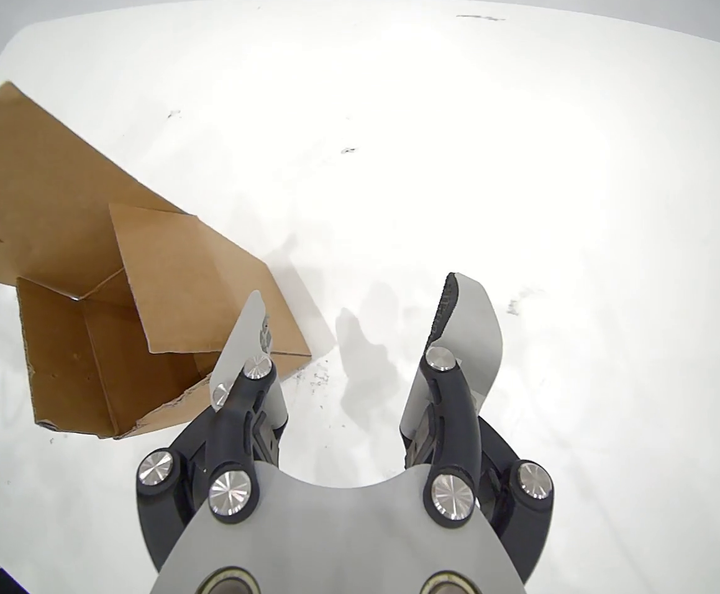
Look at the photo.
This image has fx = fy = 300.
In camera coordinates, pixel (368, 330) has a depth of 7.9 in.
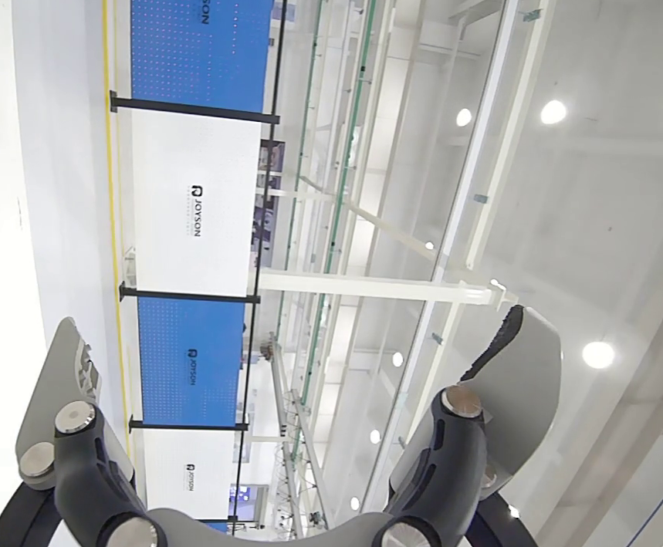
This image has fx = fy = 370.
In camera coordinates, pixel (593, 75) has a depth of 131.0 in.
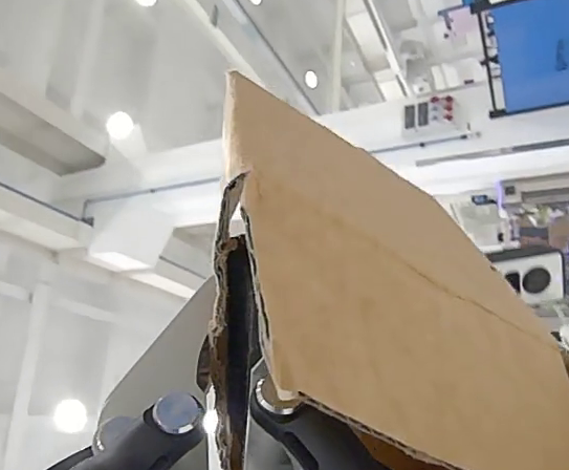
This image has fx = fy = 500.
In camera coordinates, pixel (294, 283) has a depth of 3.4 in.
